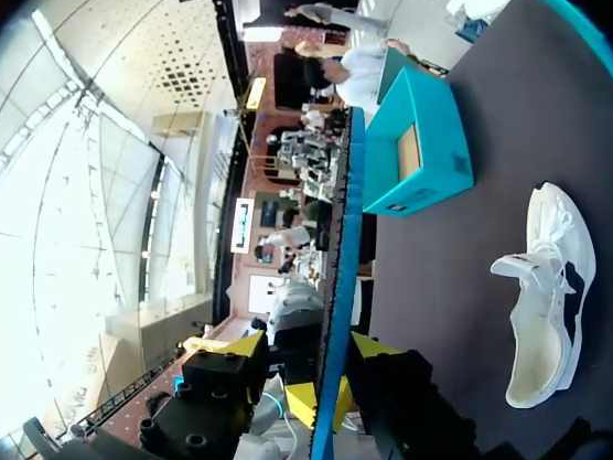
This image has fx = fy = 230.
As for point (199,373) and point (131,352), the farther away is point (131,352).
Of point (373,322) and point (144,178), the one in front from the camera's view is point (373,322).
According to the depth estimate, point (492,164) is 0.33 m from the camera.
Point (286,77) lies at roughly 5.40 m from the camera.
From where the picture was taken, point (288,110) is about 6.63 m away.
